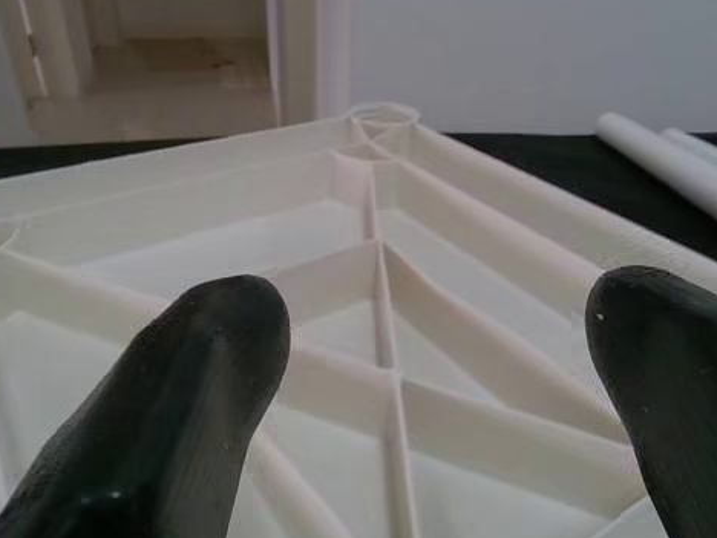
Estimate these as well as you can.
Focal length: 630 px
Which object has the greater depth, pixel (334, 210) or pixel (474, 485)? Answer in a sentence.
Of pixel (334, 210) and pixel (474, 485), the one with the larger depth is pixel (334, 210).
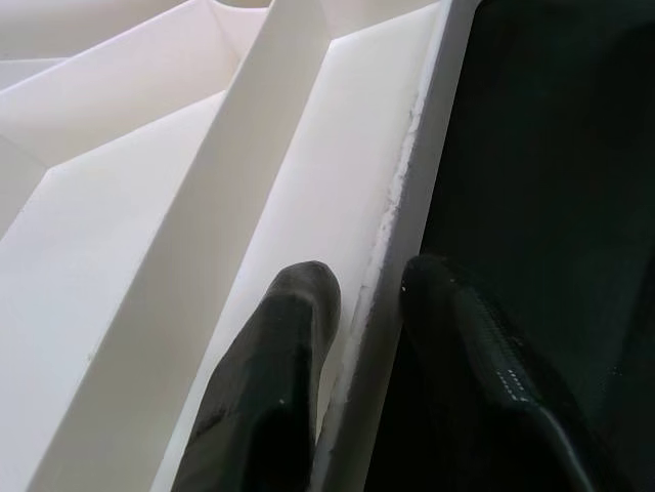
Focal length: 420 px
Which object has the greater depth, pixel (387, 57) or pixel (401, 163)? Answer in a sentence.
Of pixel (387, 57) and pixel (401, 163), the one with the larger depth is pixel (387, 57).
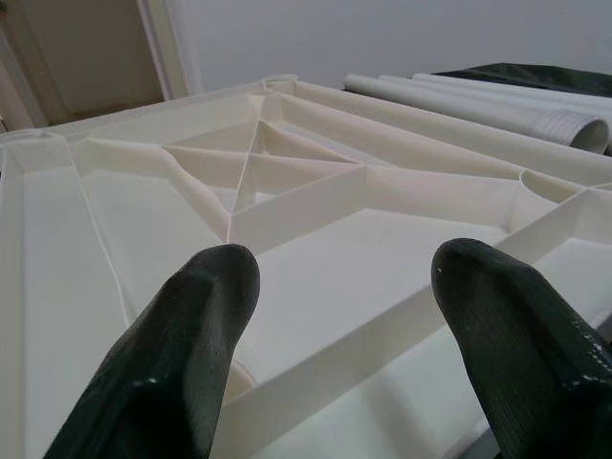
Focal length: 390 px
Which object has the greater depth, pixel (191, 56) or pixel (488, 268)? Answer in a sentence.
Of pixel (191, 56) and pixel (488, 268), the one with the larger depth is pixel (191, 56).
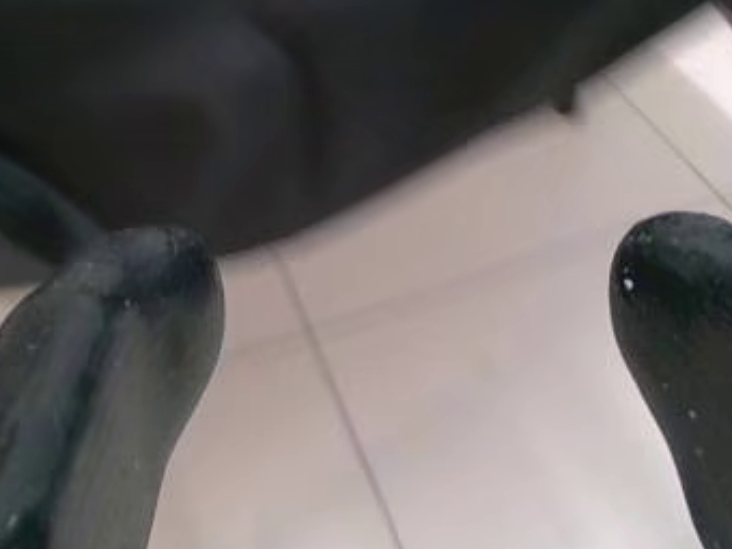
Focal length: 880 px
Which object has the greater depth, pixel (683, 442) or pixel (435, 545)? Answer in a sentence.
Of pixel (683, 442) and pixel (435, 545), the one with the larger depth is pixel (435, 545).
